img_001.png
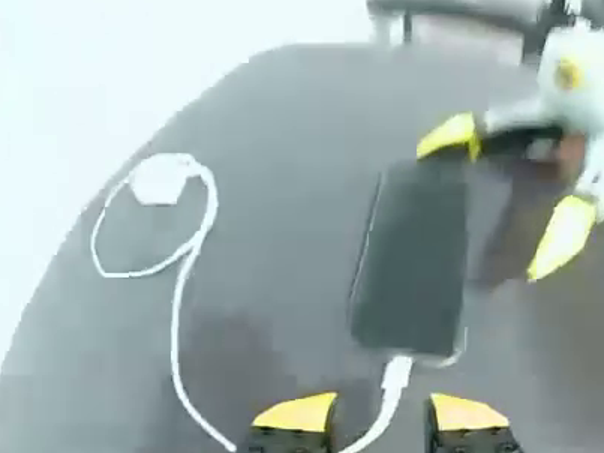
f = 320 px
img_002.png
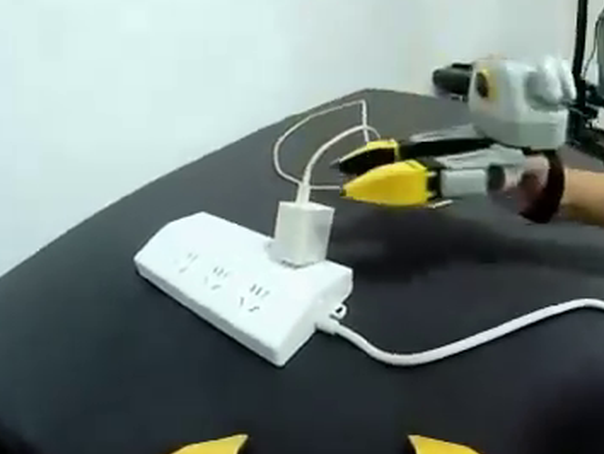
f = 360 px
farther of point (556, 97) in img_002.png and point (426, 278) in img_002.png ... point (426, 278) in img_002.png
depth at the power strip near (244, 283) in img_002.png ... 286 mm
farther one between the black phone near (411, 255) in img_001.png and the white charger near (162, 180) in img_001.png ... the white charger
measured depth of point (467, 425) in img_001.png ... 72 mm
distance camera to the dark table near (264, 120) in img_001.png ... 425 mm
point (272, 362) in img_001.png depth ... 207 mm
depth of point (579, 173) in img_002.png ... 251 mm
